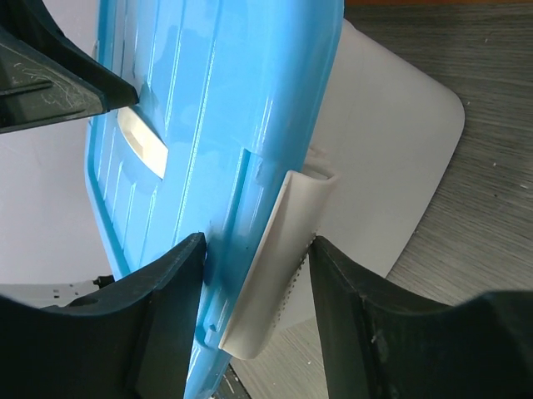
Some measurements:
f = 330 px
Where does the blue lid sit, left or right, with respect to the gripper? left
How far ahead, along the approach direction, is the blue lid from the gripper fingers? 3.9 centimeters
